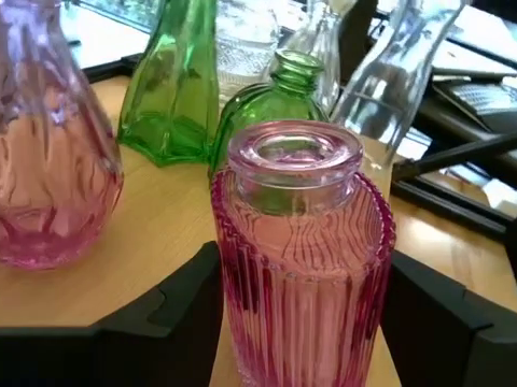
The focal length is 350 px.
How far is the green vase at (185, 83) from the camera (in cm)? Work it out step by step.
Real size ≈ 4.9 cm
Opposite edges: (130, 83), (217, 83)
Size in the image = 217 - 130 = 87 px
Distance from the camera = focal length · real size / size in the image = 350 · 4.9 / 87 = 19.7 cm
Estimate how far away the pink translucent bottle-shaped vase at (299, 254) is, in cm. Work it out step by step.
Real size ≈ 4.2 cm
Opposite edges: (221, 254), (389, 254)
Size in the image = 389 - 221 = 168 px
Distance from the camera = focal length · real size / size in the image = 350 · 4.2 / 168 = 8.8 cm
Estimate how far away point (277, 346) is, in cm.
9.2
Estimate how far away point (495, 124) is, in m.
0.790
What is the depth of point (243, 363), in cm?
10.2
